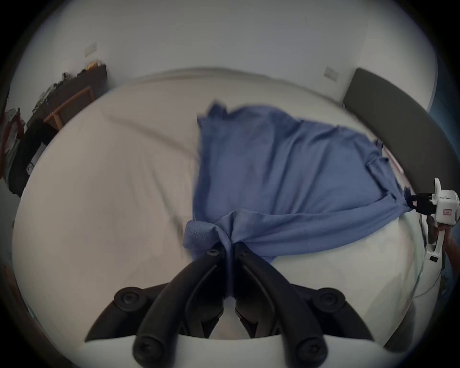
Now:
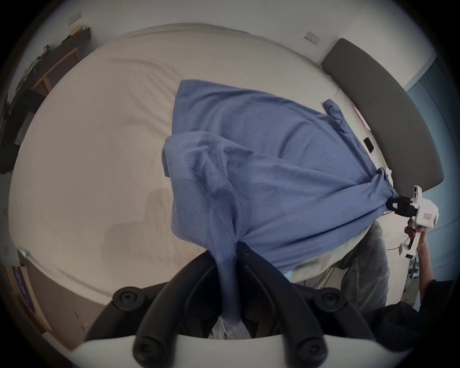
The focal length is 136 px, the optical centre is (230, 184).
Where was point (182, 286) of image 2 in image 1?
on the gripper
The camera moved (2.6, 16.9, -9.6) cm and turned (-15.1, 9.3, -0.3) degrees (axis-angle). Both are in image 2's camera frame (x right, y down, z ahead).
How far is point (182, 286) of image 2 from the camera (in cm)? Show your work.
Match in image 1: it moves with the camera, so can't triangulate
Estimated depth ≈ 5.2 cm
